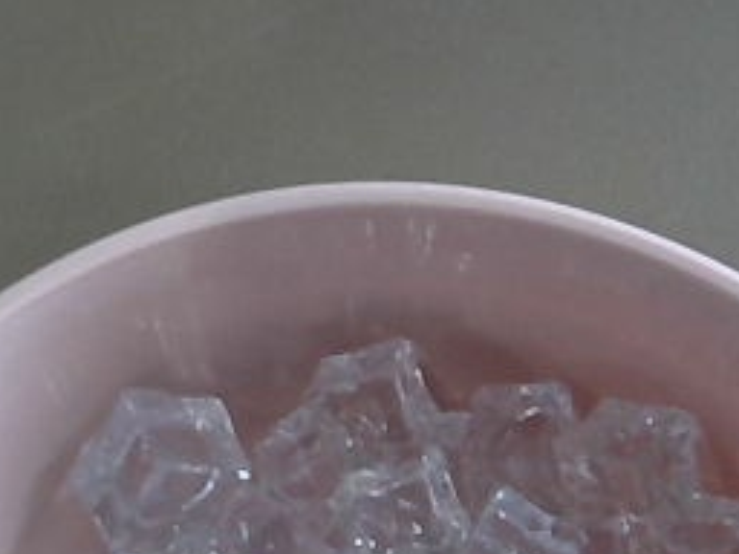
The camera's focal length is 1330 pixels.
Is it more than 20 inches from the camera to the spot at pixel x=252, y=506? nope
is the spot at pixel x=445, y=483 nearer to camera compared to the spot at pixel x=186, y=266 nope
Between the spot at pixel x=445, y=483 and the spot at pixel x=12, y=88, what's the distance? about 5.4 inches
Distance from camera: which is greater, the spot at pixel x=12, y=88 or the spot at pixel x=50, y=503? the spot at pixel x=12, y=88
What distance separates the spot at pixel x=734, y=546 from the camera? about 9.3 inches
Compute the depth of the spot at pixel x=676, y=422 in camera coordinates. about 9.2 inches
